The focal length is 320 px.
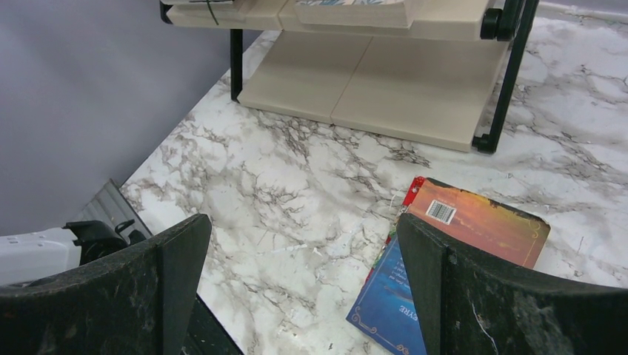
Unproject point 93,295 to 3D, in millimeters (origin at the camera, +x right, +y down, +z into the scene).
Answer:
(-48, 25, 69)

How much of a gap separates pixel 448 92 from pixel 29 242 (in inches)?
24.39

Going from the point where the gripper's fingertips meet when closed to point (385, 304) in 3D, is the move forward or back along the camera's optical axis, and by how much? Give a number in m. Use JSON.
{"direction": "forward", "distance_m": 0.223}

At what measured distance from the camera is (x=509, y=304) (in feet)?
0.21

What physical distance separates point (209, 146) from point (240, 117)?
8.7 centimetres

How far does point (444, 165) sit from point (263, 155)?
32.1 cm

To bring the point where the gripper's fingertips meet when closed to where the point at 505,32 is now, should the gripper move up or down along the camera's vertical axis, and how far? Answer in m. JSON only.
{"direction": "up", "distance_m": 0.145}

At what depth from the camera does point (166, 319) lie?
0.338 ft

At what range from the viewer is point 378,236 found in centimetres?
45.8

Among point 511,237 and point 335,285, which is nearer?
point 511,237

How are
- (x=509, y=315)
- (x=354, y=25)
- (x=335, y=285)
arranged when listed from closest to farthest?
(x=509, y=315) → (x=354, y=25) → (x=335, y=285)

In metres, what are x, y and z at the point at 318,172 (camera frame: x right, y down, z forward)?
(0.004, -0.012, 0.545)

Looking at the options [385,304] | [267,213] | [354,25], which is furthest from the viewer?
[267,213]

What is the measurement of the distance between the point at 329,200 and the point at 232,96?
341 mm

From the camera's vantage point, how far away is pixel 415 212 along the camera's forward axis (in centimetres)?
40.9

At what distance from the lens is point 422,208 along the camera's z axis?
40.8 centimetres

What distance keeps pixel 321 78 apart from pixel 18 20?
51.0cm

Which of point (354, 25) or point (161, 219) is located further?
point (161, 219)

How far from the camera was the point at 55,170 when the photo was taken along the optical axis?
65.8 centimetres

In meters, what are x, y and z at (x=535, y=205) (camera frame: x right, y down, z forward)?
(0.276, 0.033, 0.401)

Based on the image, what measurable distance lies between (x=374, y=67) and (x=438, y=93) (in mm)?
132

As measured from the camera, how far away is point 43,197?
2.187ft

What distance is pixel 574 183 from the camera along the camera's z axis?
397 mm

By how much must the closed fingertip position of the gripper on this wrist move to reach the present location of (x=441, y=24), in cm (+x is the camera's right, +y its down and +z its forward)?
(12.0, -15.9, 14.1)

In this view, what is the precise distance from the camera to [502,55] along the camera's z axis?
0.49 meters

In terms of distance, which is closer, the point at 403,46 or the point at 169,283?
the point at 169,283

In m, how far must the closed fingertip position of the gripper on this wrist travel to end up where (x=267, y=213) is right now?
0.41
